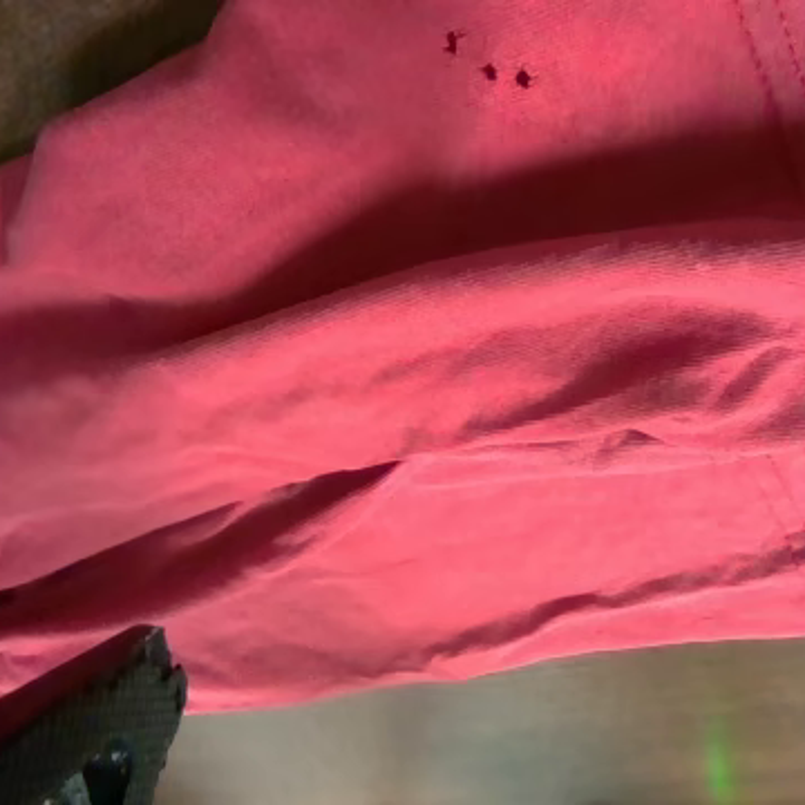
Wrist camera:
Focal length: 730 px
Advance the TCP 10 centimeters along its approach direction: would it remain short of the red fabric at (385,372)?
no

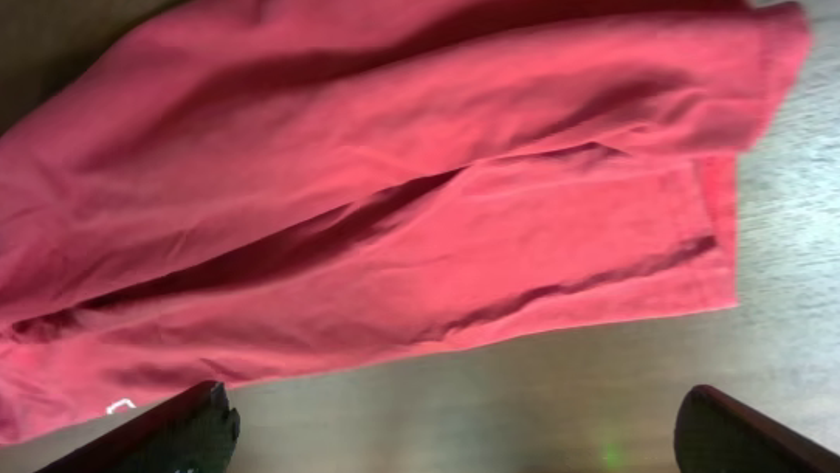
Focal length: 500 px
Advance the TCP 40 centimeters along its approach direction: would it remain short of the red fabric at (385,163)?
no

